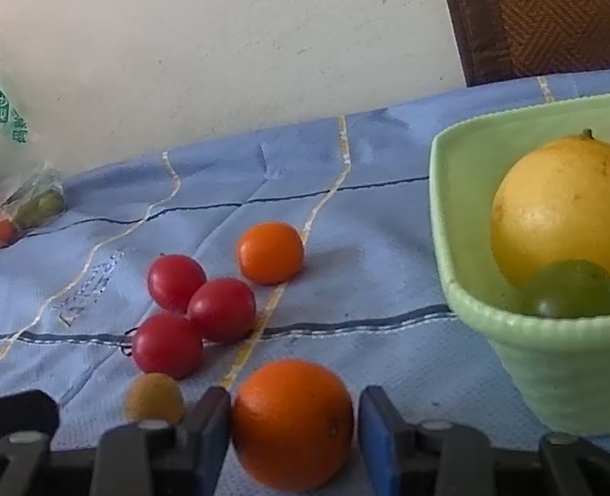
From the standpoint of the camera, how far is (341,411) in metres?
0.140

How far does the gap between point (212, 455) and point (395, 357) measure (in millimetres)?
109

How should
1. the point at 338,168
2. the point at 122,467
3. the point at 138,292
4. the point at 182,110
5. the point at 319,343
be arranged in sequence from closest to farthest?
the point at 122,467, the point at 319,343, the point at 138,292, the point at 338,168, the point at 182,110

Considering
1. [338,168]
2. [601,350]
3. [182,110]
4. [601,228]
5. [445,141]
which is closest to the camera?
[601,350]

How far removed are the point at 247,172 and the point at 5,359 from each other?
0.814 ft

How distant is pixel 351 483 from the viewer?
15.9 centimetres

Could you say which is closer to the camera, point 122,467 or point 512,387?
point 122,467

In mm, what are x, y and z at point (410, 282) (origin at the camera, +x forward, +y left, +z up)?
(245, -45, -15)

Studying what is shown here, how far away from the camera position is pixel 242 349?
0.239 m

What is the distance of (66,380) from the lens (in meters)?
0.252

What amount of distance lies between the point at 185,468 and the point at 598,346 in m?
0.086

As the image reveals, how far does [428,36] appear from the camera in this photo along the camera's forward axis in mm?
416

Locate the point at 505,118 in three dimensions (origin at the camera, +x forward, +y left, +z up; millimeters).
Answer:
(257, -94, 61)

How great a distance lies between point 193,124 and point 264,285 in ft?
0.891

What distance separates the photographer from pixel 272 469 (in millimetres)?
135

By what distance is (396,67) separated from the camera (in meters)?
0.436

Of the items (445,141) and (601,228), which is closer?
(601,228)

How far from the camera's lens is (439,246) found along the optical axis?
6.20 inches

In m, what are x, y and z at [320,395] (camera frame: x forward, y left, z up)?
(0.138, -0.004, -0.036)

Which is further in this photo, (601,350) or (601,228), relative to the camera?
(601,228)

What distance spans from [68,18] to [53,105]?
95 mm

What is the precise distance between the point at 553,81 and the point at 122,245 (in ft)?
1.036

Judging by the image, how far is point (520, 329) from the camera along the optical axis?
11.7cm
